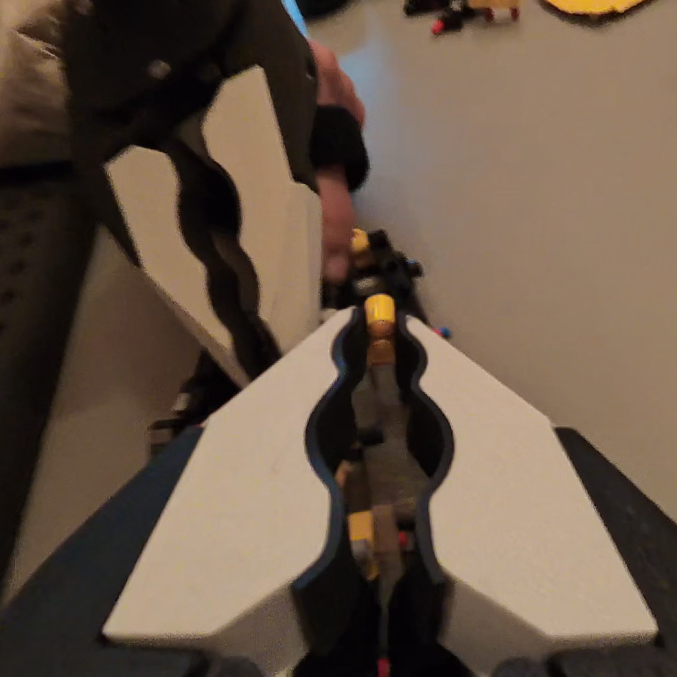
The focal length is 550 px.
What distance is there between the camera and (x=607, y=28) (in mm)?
291

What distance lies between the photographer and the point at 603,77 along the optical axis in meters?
0.27

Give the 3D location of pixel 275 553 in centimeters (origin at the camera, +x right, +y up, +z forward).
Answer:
(-0.8, -2.9, 7.3)

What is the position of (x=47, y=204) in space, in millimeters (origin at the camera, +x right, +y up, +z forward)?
(-170, 79, 357)

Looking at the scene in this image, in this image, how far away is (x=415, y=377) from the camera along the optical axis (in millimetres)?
109

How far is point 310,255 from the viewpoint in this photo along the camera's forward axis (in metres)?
0.18

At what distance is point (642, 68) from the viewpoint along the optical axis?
0.27 meters

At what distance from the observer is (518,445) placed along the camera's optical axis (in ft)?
0.29

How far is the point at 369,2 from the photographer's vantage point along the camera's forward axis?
40.0cm

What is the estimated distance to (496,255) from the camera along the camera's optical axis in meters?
0.23

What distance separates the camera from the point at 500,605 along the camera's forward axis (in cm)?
6.3

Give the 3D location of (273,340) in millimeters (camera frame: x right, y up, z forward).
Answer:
(-18, -1, 172)
